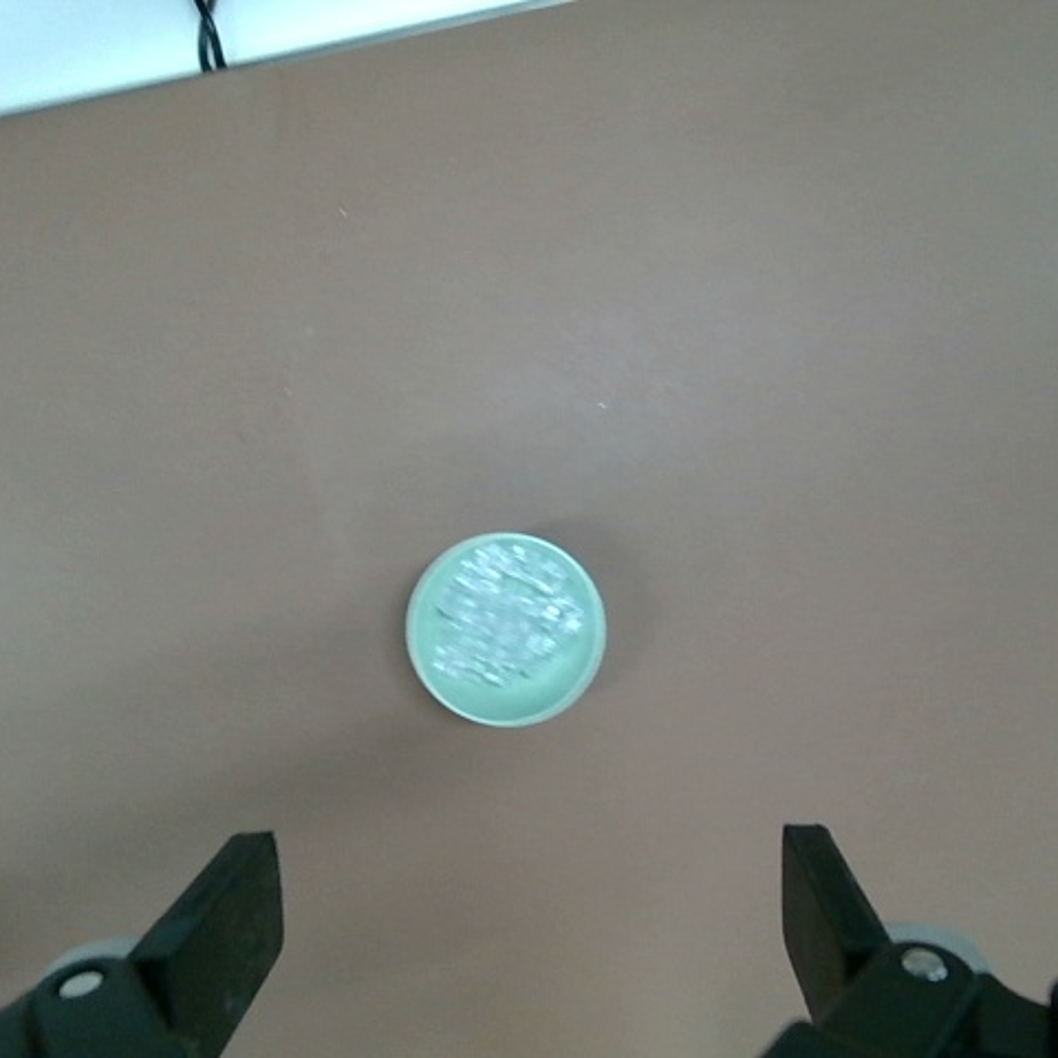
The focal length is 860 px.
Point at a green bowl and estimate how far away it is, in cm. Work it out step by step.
Pixel: (503, 611)
Opposite edges: (406, 630), (605, 630)
Size in pixels = 605 - 406 = 199 px
Physical size ≈ 13.9 cm
Depth = focal length * physical size / size in pixels = 860 * 13.9 / 199 = 60.1 cm
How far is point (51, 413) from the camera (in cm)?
60.5
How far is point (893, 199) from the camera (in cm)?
65.5
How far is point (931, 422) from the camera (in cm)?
66.6
